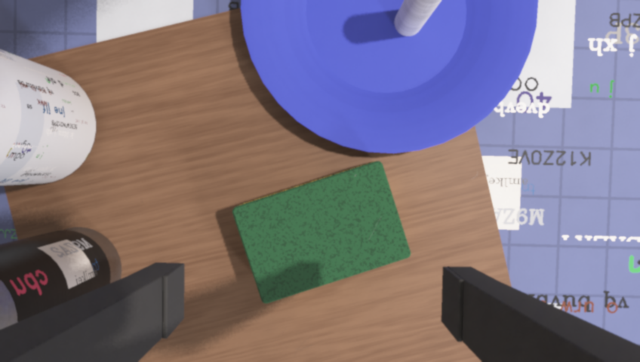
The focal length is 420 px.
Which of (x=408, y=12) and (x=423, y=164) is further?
(x=423, y=164)

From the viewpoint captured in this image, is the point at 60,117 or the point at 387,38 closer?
the point at 60,117

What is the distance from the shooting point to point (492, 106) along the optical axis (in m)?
0.26

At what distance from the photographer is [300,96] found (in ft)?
0.86

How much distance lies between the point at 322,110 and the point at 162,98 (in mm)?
105

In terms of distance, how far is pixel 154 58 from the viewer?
0.27 metres

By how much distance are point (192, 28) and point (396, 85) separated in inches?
5.39

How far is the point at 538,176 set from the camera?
0.914 feet

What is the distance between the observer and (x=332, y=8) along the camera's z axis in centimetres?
27.0

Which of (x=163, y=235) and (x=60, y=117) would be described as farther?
(x=163, y=235)

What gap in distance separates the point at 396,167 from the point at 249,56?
0.12 meters

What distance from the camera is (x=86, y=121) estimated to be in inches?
10.21

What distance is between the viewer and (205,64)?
0.28 m

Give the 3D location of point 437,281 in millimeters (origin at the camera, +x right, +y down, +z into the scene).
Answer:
(77, 66, 280)

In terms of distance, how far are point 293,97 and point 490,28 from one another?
0.430ft

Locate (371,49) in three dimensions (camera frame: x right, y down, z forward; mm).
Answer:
(33, -84, 271)

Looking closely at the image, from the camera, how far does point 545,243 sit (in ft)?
0.92
